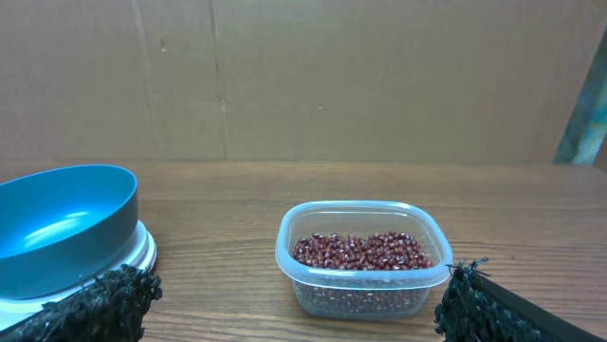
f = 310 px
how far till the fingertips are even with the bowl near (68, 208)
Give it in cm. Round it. The axial distance from the jaws to the bowl near (68, 208) is 24 centimetres.
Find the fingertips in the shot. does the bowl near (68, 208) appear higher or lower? The bowl near (68, 208) is higher in the shot.
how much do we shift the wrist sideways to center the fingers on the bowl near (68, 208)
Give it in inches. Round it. The side-to-side move that centers the gripper on the bowl near (68, 208) is 11 inches left.
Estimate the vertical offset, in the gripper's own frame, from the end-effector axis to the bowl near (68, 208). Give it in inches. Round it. In the gripper's frame, the vertical correction needed to align with the bowl near (68, 208) is 5 inches down.
